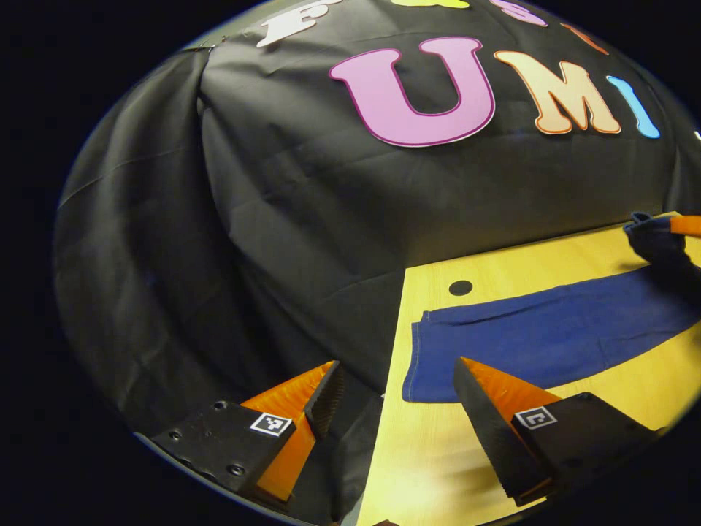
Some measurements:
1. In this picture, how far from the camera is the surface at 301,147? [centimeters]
43.5
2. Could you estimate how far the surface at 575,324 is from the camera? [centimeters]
22.6
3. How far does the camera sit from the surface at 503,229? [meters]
0.462
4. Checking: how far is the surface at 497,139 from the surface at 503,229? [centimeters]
24.7
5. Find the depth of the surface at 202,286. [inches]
17.7
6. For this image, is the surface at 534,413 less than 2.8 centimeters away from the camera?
No
